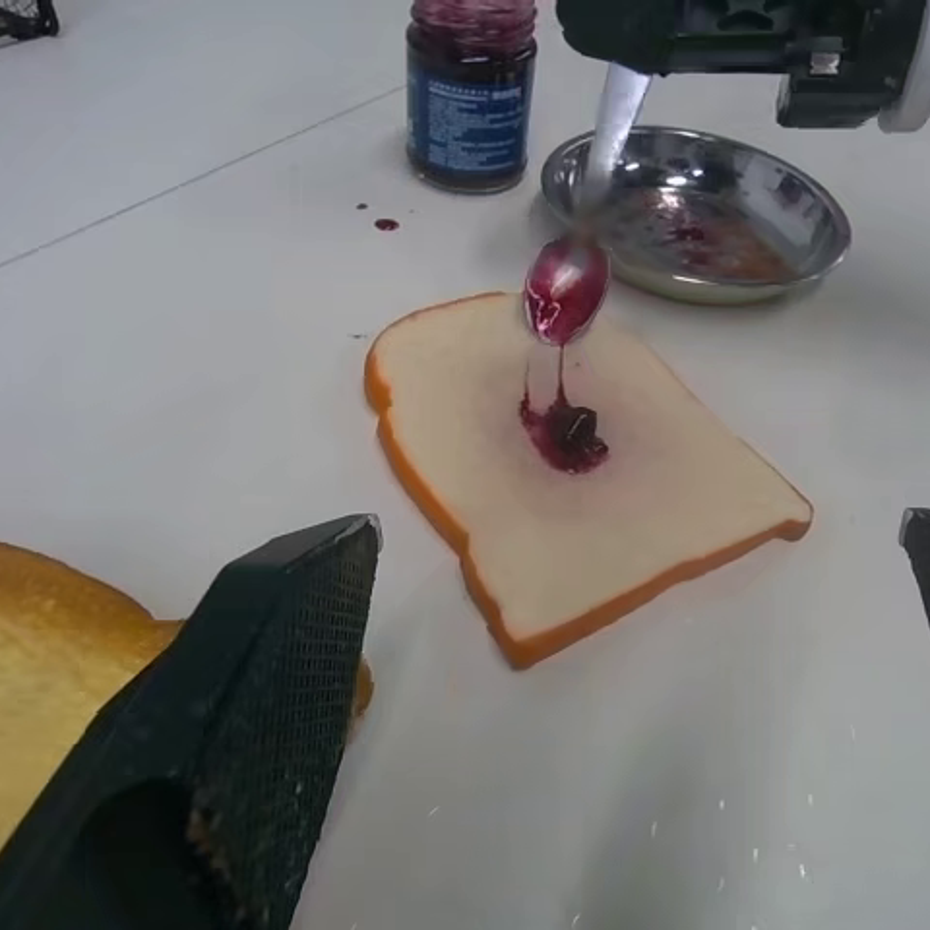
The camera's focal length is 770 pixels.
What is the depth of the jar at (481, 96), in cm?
34.1
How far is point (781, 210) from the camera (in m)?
0.372
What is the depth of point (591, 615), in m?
0.210
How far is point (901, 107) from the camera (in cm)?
22.1
